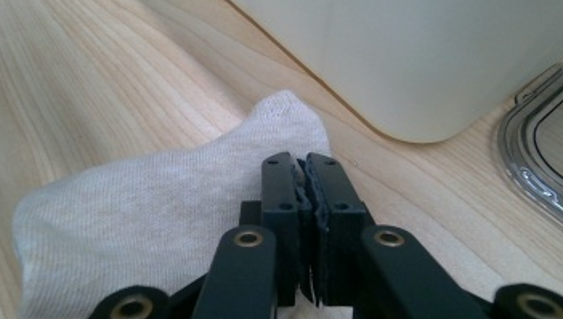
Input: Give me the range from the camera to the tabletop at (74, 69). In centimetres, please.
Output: 16.3 centimetres
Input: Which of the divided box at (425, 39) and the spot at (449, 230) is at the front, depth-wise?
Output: the divided box at (425, 39)
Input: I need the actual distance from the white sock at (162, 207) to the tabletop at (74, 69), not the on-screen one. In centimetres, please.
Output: 11.3 centimetres
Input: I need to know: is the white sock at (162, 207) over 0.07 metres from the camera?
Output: yes
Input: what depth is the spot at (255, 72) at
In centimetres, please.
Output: 16.7 centimetres
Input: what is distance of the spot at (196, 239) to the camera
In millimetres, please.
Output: 91 millimetres
